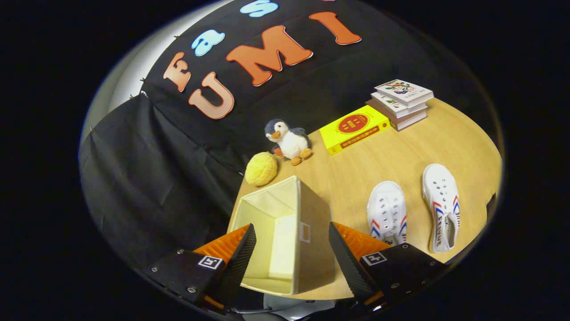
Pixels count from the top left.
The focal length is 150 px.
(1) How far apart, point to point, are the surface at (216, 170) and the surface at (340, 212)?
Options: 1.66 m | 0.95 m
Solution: 0.95 m
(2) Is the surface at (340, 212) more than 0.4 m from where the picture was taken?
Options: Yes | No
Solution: No
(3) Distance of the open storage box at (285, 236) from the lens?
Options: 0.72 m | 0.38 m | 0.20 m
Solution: 0.38 m
